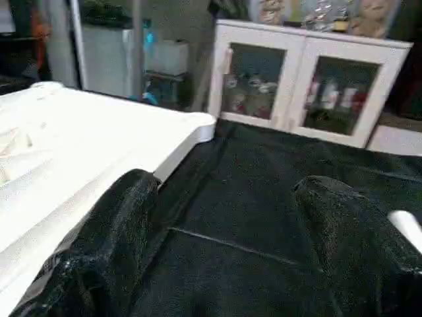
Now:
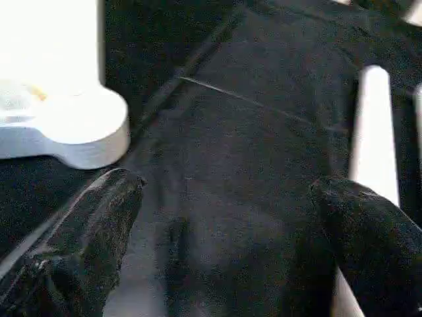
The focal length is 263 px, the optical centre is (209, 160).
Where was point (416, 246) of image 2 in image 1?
on the gripper
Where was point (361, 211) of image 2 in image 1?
on the gripper
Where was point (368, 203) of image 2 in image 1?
on the gripper
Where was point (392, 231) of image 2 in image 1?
on the gripper
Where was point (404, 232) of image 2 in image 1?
on the gripper
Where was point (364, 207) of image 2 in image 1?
on the gripper
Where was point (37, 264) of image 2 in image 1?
on the gripper
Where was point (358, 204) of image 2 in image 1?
on the gripper
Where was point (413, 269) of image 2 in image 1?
on the gripper
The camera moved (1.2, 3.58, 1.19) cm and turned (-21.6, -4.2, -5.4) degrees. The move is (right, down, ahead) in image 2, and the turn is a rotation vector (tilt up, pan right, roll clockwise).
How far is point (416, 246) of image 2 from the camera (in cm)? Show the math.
In image 1: it moves with the camera, so can't triangulate
Depth by eye ≈ 6.0 cm
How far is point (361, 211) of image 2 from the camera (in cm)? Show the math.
In image 1: it moves with the camera, so can't triangulate
Depth by eye ≈ 7.2 cm
